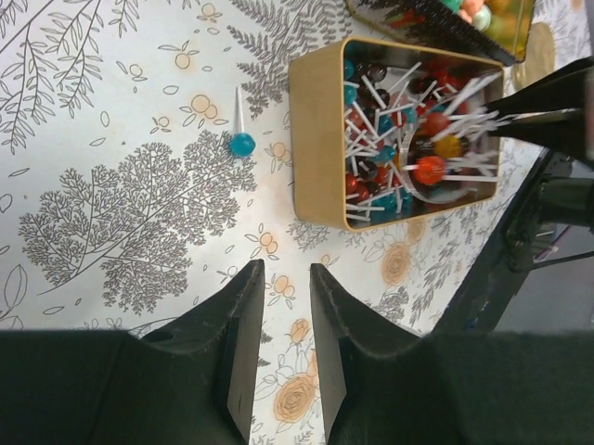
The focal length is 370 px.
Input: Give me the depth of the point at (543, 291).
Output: 56.1 cm.
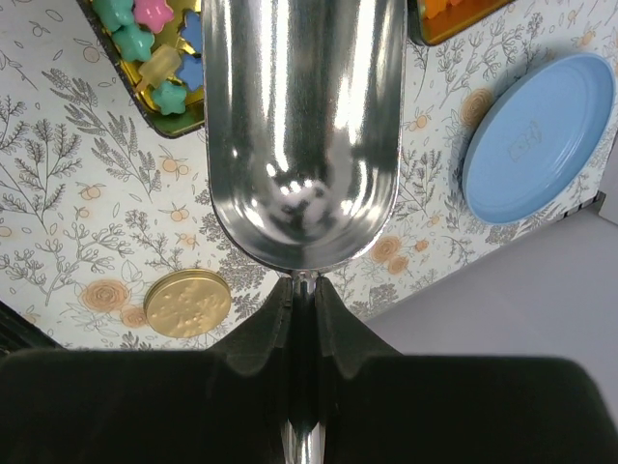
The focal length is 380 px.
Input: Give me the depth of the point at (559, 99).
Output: 41.4 cm.
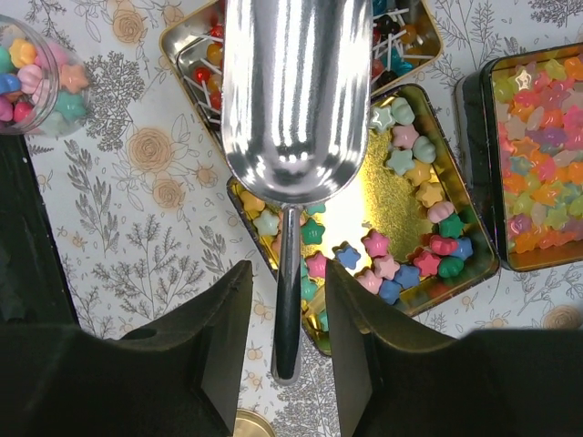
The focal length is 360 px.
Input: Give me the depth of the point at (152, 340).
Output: 6.6 cm.
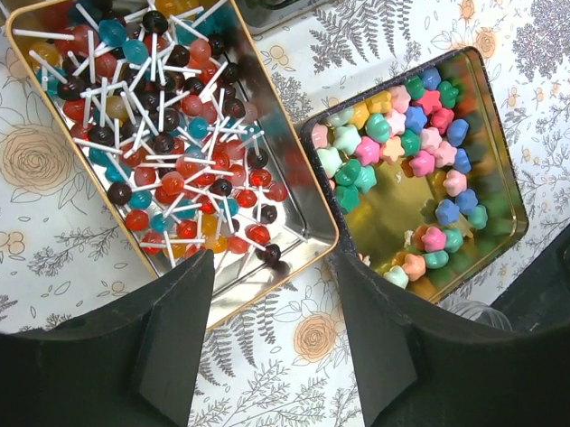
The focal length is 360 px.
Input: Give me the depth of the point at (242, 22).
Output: 20.6 cm.
